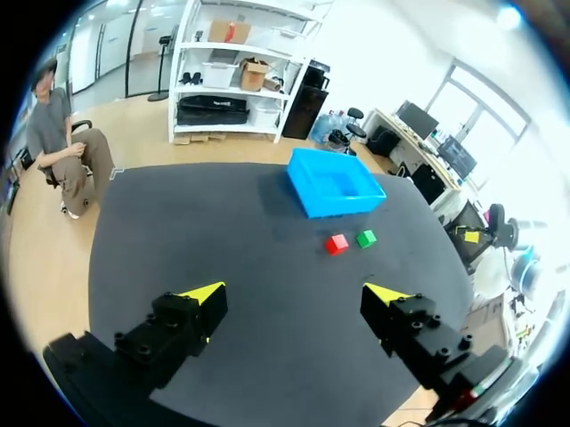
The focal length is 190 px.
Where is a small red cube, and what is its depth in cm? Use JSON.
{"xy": [337, 244], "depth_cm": 35.6}
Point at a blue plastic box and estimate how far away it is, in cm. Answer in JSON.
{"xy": [333, 182], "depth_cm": 51.7}
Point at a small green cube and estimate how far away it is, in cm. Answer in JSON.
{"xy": [367, 239], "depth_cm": 39.5}
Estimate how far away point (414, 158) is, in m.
2.34
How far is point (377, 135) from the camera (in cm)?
252.3
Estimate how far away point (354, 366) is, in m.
0.24
